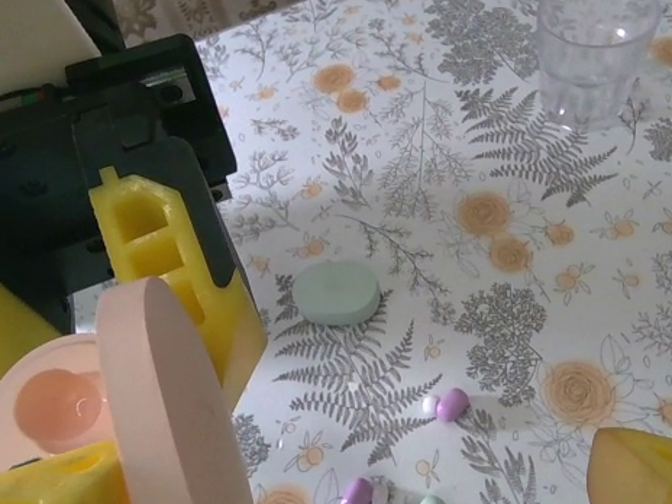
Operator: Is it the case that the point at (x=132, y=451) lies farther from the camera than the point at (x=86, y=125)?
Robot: No
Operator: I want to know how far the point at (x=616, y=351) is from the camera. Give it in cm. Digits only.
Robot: 34.3
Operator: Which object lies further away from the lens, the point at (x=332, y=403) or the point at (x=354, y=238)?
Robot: point at (x=354, y=238)
